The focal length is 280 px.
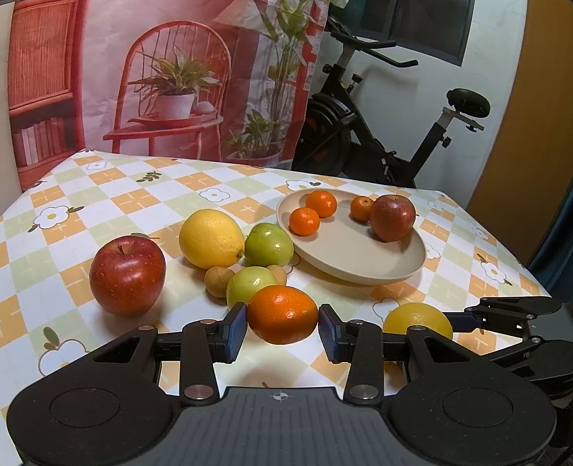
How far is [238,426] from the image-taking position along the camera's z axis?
0.048 meters

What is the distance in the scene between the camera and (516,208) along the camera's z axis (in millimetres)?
673

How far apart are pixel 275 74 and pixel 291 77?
10.4 centimetres

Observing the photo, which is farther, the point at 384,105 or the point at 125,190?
the point at 384,105

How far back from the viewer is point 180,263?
0.863 ft

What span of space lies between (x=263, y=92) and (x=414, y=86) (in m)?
0.833

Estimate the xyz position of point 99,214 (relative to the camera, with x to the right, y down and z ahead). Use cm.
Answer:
(-23.7, -2.5, 29.8)

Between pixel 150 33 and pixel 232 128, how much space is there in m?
0.516

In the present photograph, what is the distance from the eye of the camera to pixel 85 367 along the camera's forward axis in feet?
0.191

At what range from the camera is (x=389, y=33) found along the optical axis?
4.246ft

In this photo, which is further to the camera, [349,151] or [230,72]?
[349,151]

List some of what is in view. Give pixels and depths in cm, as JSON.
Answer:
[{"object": "pebbled lemon", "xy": [212, 238], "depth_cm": 23.6}, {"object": "checked table", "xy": [111, 200], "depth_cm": 33.1}, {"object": "dark red apple", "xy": [392, 217], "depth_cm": 33.7}, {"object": "shallow beige plate", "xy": [362, 260], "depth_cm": 32.2}]

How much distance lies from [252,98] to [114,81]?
569 millimetres

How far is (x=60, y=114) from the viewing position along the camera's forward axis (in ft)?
1.633

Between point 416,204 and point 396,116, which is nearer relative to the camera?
point 416,204

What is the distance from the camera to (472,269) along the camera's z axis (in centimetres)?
35.8

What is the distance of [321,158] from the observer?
1450 mm

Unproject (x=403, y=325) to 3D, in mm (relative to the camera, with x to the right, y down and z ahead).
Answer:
(89, 69, 192)
